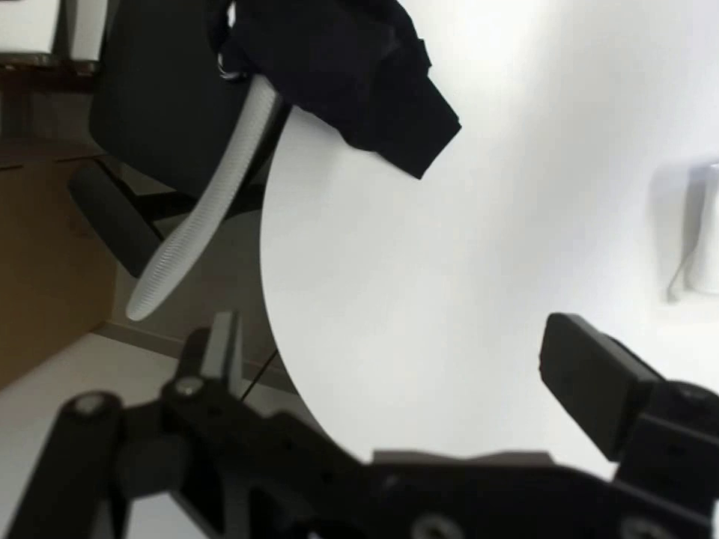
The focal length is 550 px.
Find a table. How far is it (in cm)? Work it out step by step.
Position in the image: (389, 261)
Edges: (261, 238), (678, 238)
Apparent size = 678 − 261 = 417 px
Real size ≈ 54.7 cm
Depth = focal length × real size / apparent size = 550 × 54.7 / 417 = 72.1 cm
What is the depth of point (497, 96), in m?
0.701
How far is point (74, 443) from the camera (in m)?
0.096
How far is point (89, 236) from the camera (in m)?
1.549
